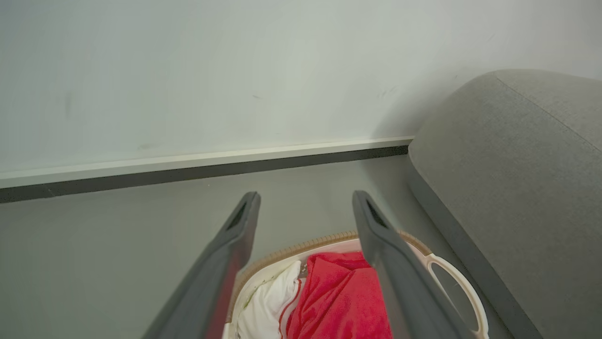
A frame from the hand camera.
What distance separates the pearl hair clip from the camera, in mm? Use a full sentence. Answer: There isn't a pearl hair clip in this view.
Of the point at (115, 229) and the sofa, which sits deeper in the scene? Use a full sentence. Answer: Of the point at (115, 229) and the sofa, the more remote from the camera is the point at (115, 229).
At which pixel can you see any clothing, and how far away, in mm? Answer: (338, 297), 261 millimeters
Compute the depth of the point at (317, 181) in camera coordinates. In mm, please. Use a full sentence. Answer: In camera coordinates, the point at (317, 181) has a depth of 585 millimeters.
